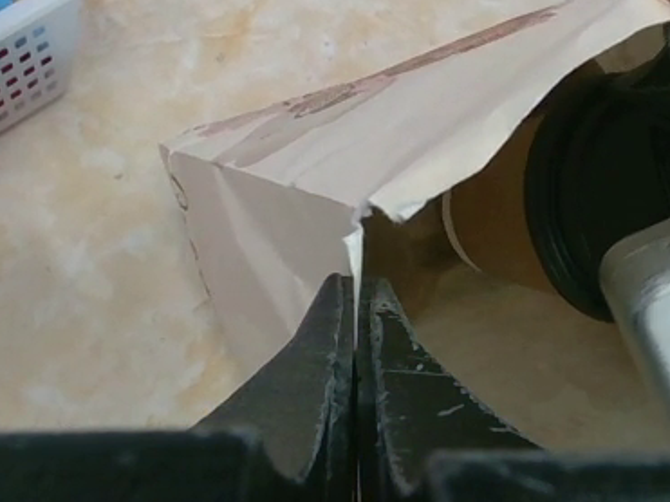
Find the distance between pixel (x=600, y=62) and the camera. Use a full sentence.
The camera is separated from pixel (x=600, y=62) by 251 mm.
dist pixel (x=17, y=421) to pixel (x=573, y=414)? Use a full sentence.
The vector from pixel (x=17, y=421) to pixel (x=573, y=414) has a length of 260 mm.
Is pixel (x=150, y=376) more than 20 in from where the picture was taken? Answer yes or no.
No
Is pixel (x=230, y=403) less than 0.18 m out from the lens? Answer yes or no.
Yes
